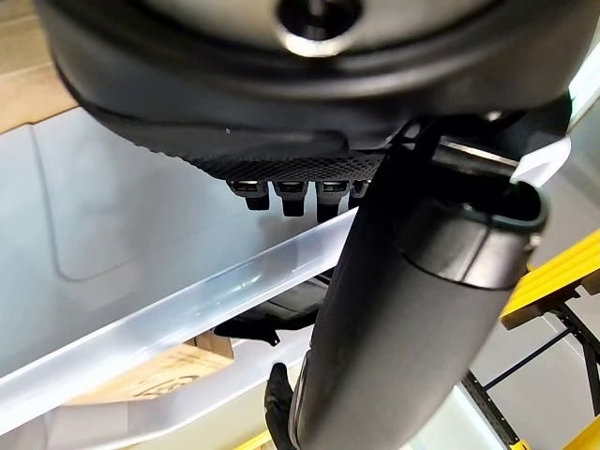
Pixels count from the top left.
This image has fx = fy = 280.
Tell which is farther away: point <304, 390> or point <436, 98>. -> point <304, 390>
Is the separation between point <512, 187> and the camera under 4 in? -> yes
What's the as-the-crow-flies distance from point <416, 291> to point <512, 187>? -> about 1.1 in
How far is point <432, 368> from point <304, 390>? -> about 1.6 in
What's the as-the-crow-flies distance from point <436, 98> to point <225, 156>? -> about 1.8 in
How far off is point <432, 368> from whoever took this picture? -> about 2.5 in
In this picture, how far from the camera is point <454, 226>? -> about 2.1 in
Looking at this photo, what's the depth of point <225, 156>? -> about 2.6 in
